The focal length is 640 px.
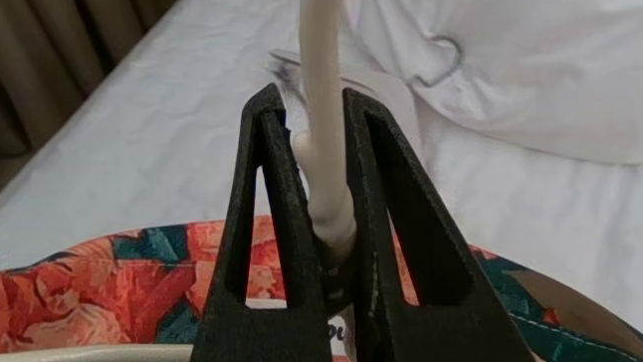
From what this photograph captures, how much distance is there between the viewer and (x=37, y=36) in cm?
155.1

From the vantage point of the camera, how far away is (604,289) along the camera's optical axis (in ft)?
2.712

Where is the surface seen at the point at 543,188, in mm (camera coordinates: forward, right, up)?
(923, 310, -8)

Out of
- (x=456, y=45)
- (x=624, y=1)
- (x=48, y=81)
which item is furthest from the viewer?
(x=48, y=81)

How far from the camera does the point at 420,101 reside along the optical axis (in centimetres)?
100.2

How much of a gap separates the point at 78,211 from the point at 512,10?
698 millimetres

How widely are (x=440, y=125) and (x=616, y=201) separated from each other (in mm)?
261

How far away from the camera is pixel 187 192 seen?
976 millimetres

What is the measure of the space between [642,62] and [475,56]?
8.42 inches

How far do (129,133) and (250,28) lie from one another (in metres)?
0.299

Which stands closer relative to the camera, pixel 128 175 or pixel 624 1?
pixel 624 1

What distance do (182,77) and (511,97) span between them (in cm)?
54.7

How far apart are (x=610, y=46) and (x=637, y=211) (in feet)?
0.734

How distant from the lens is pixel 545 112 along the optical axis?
903mm

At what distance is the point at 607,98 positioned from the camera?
2.832 feet

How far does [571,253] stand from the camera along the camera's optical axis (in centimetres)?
86.3

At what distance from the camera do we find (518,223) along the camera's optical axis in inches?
35.35

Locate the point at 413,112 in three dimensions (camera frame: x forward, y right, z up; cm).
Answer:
(94.9, 13.4, 10.2)

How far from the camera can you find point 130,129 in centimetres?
105.1

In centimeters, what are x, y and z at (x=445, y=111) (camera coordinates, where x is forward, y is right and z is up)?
(96.6, 18.3, 10.5)

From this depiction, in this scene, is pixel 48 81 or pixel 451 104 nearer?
pixel 451 104

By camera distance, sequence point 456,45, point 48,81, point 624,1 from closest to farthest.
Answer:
point 624,1
point 456,45
point 48,81

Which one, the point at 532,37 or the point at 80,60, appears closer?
the point at 532,37
